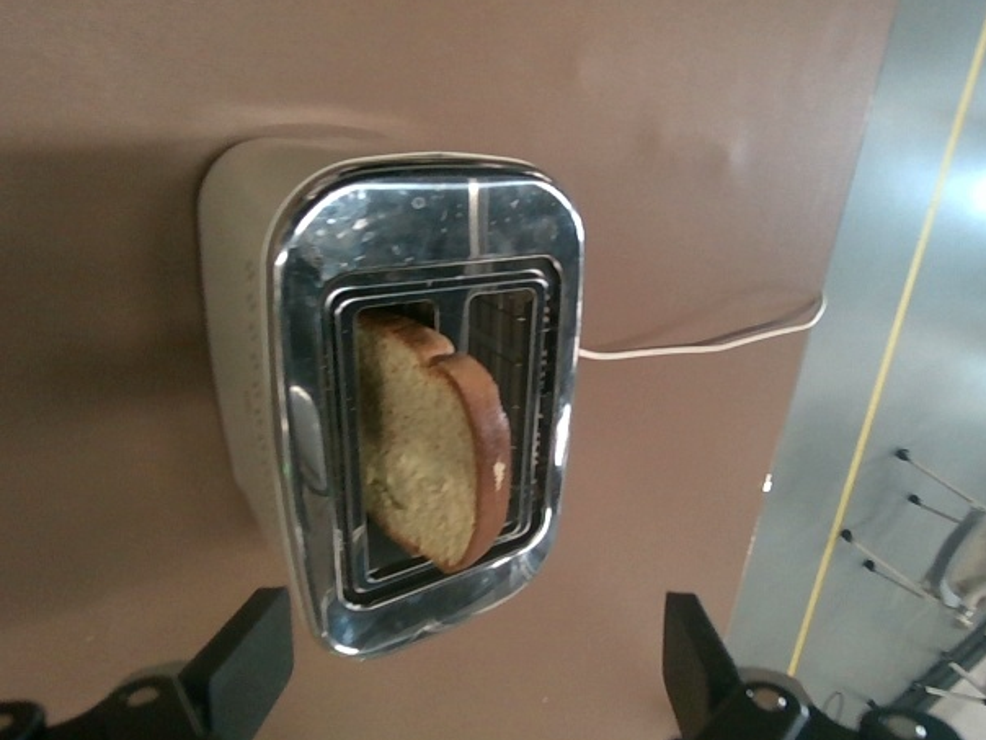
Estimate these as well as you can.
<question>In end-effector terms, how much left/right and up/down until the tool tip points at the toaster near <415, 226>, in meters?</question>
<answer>0.033 m left, 0.109 m up.</answer>
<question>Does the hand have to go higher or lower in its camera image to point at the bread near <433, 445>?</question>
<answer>Up.</answer>
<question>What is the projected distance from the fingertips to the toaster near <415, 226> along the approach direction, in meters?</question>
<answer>0.106 m.</answer>
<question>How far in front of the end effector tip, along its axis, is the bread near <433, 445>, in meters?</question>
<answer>0.107 m.</answer>
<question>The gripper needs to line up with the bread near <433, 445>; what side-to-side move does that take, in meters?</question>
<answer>0.028 m left.</answer>
